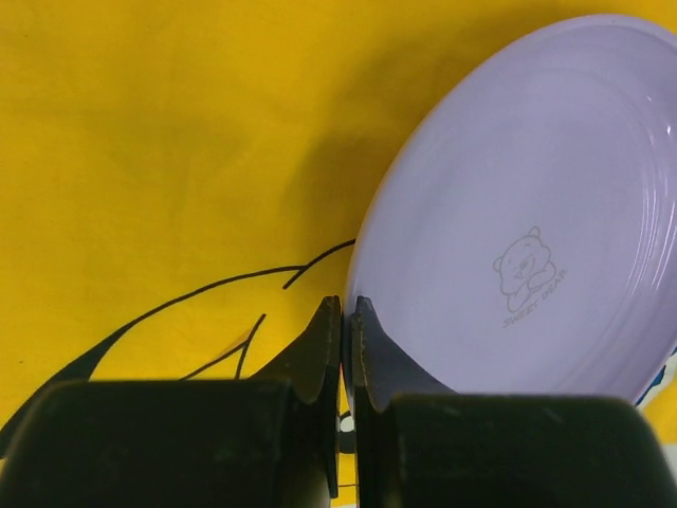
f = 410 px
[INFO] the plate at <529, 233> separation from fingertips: 9 cm
